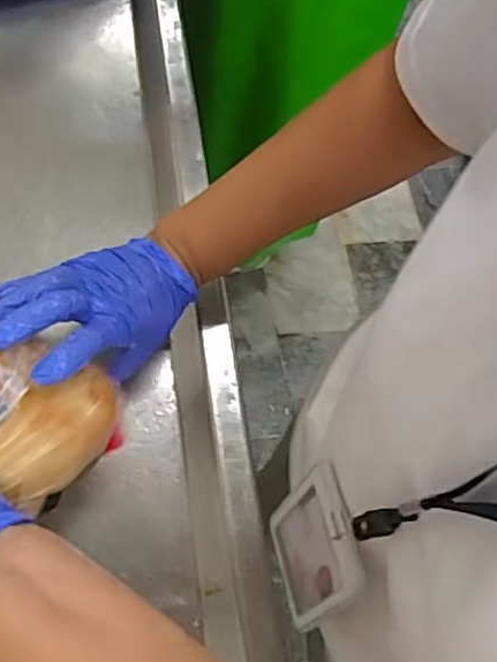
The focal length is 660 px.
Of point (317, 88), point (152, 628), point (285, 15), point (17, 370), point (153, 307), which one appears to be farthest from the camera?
point (317, 88)

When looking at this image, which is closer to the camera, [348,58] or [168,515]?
[168,515]

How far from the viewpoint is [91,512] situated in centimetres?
51.1

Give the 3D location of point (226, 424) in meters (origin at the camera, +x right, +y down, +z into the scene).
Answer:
(-0.019, 0.071, 0.530)

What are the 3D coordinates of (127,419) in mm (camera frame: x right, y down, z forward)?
(-99, 70, 535)

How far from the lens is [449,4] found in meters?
0.36

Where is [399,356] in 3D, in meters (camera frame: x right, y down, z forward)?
(0.062, 0.009, 0.289)

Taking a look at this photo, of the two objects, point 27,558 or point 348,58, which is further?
point 348,58

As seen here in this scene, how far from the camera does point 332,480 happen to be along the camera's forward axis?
0.36 m

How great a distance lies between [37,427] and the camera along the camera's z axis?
15.36 inches

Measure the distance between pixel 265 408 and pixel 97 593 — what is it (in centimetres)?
109.9

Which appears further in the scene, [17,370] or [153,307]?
[153,307]

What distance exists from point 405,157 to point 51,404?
0.28 m

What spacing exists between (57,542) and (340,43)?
738 mm

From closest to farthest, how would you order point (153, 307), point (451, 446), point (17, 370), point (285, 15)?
1. point (451, 446)
2. point (17, 370)
3. point (153, 307)
4. point (285, 15)

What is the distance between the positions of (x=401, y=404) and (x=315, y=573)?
14.1 cm

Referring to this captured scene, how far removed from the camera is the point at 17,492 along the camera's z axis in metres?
0.39

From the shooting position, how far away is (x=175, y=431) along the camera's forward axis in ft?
1.77

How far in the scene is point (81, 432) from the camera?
0.41 m

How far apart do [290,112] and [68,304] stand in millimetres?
606

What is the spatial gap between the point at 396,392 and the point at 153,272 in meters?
0.24

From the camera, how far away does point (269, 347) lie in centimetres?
143.2

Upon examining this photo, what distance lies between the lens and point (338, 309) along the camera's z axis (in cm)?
150.7
